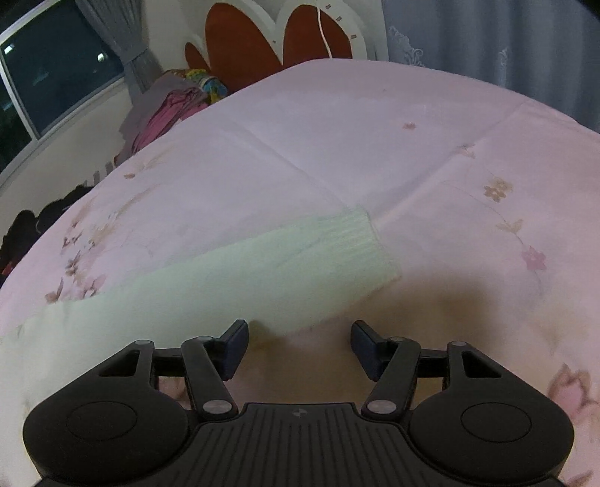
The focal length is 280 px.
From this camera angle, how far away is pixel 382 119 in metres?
0.305

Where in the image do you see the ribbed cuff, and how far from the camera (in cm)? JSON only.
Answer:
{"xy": [360, 244], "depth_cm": 19.8}

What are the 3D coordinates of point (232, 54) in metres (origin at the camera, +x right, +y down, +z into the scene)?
(-0.305, -0.933, 1.000)

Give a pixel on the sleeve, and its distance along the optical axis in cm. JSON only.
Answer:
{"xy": [263, 270], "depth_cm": 20.5}

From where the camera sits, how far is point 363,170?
0.249 metres

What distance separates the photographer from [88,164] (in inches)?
54.56

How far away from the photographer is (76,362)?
19.3cm

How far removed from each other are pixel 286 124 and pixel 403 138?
0.162 m

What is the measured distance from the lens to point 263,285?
0.196 m

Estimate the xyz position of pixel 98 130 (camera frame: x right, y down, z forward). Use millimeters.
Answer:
(-1302, -837, 1323)

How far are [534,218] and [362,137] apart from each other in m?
0.199

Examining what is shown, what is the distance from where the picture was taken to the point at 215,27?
0.921 metres

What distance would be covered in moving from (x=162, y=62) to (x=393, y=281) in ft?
6.462

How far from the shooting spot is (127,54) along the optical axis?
1.113 metres

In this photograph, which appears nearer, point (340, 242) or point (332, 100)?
point (340, 242)

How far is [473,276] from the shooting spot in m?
0.159

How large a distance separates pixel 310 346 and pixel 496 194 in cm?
19.8

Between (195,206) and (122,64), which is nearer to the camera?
(195,206)
